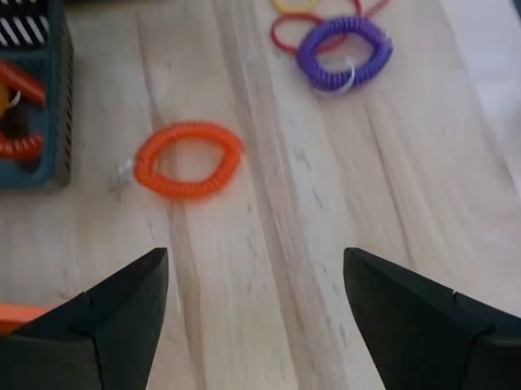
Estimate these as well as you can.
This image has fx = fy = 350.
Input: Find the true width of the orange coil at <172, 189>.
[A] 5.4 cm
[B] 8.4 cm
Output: A
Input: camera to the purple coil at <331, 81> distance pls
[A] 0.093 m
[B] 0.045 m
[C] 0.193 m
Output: C
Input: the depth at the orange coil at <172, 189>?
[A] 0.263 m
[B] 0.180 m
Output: B
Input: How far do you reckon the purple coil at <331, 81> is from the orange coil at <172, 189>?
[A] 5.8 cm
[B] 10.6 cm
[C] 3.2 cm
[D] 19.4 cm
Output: B
